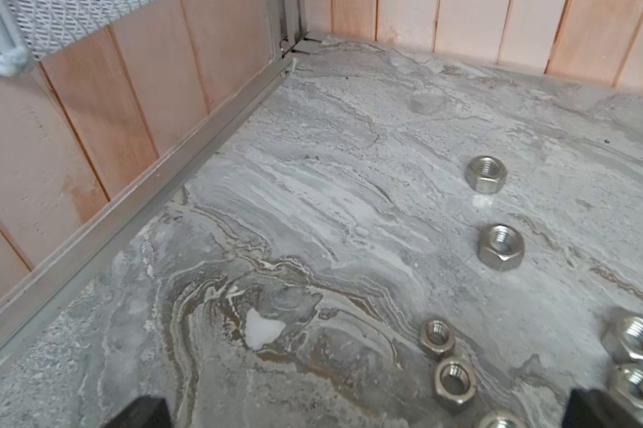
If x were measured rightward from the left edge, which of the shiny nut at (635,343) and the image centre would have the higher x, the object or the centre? The object.
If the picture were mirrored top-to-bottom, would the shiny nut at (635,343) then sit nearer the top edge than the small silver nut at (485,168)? Yes.
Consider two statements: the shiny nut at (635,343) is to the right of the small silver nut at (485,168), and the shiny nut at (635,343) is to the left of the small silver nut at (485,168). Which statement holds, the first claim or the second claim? The first claim.
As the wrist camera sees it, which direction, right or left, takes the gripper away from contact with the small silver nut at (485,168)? Left.
